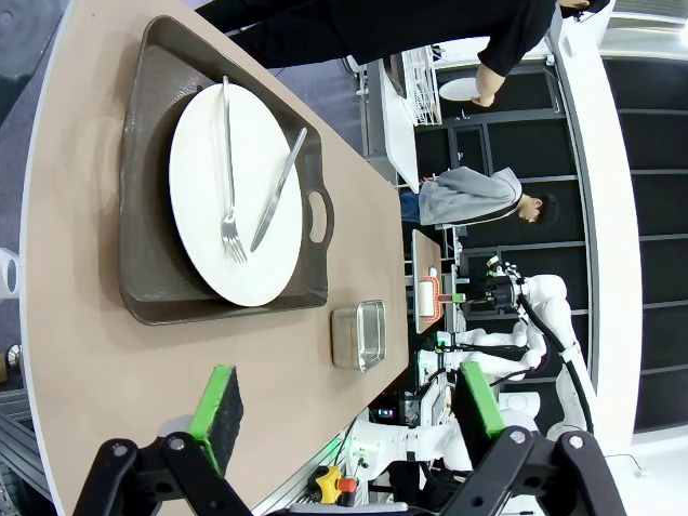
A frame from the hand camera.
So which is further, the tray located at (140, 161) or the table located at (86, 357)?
The tray.
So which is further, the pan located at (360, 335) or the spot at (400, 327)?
The spot at (400, 327).
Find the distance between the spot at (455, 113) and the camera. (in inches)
168.0 in.
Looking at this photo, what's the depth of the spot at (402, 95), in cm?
159.6 cm.
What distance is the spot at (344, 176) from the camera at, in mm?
822 mm.
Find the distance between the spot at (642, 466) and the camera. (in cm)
276.8 cm.
